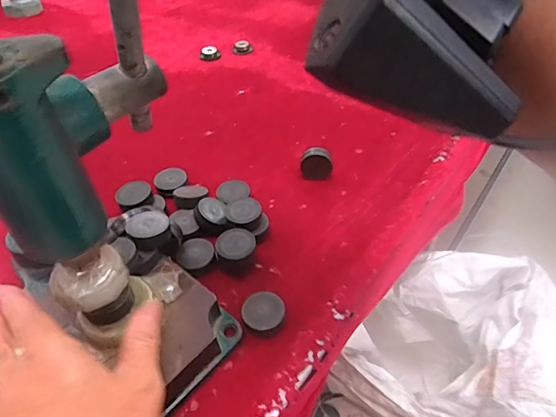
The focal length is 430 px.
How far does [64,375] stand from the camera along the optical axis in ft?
0.726

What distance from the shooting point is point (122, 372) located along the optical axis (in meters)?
0.240

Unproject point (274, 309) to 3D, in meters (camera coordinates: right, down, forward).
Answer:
(-0.003, 0.078, 0.331)

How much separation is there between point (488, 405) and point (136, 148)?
453mm

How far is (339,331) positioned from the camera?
1.081 ft

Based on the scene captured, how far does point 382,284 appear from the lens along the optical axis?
38.2 cm

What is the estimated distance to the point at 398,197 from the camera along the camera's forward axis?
0.428m

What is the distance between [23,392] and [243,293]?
0.166 metres

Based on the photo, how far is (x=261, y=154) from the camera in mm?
482

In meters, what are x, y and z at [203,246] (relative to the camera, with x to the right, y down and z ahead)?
(-0.065, 0.033, 0.377)

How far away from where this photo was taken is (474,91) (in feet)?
0.430

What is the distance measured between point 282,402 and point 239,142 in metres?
0.299

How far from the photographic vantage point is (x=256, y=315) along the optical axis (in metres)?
0.329

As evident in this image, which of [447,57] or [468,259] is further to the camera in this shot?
[468,259]

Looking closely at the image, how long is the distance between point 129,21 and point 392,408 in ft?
1.166

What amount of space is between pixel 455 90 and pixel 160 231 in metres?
0.260

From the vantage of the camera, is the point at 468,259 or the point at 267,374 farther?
the point at 468,259

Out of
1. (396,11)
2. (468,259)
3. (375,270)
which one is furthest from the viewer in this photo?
(468,259)

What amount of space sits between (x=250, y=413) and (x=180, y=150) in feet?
1.006

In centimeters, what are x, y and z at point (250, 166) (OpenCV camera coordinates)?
(-3.0, -4.6, 47.1)

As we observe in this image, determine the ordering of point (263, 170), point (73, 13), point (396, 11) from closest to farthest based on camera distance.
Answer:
1. point (396, 11)
2. point (263, 170)
3. point (73, 13)

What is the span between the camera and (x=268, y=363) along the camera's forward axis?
30.9 cm

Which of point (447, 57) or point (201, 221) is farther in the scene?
point (201, 221)
